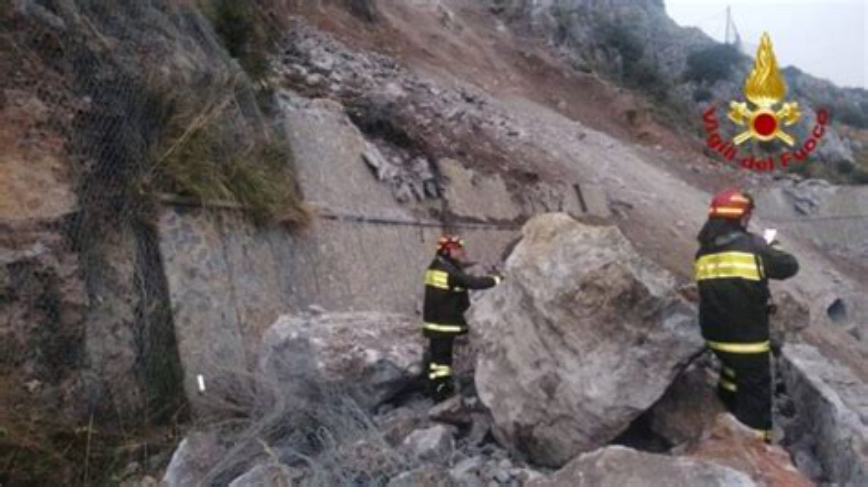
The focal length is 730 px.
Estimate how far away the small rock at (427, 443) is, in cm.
407.4
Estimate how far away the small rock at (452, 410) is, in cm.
448.4
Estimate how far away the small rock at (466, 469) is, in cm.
385.2
